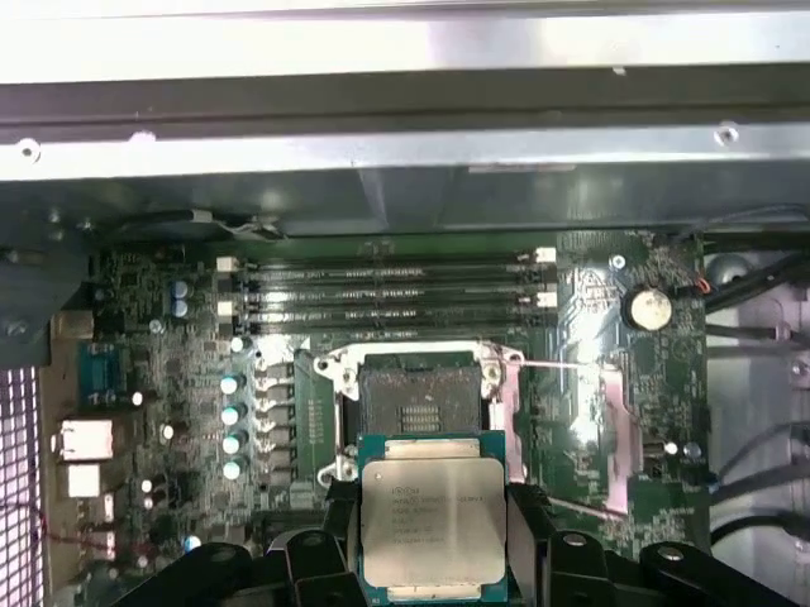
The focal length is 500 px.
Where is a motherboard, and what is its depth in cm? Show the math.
Position in the image: (241, 363)
Edges: (75, 418), (706, 391)
Apparent size = √((706 - 75)² + (418 - 391)²) = 632 px
Physical size ≈ 30.2 cm
Distance = focal length × physical size / apparent size = 500 × 30.2 / 632 = 23.9 cm
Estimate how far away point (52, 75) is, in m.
0.096
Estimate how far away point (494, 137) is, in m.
0.099
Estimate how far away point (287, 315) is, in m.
0.248
